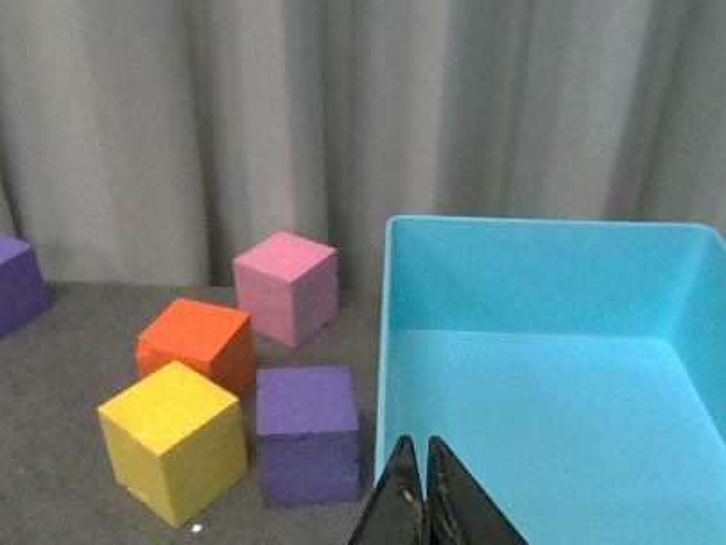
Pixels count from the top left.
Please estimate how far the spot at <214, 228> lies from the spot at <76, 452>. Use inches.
10.2 in

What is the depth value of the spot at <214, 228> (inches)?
26.1 in

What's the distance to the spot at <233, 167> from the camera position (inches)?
24.5 in

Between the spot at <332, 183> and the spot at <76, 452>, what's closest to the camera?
the spot at <76, 452>

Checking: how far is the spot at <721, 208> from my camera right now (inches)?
23.7 in

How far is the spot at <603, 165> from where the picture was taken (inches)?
23.0 in

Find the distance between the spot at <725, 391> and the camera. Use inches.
19.1 in

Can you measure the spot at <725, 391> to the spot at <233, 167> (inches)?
16.5 in

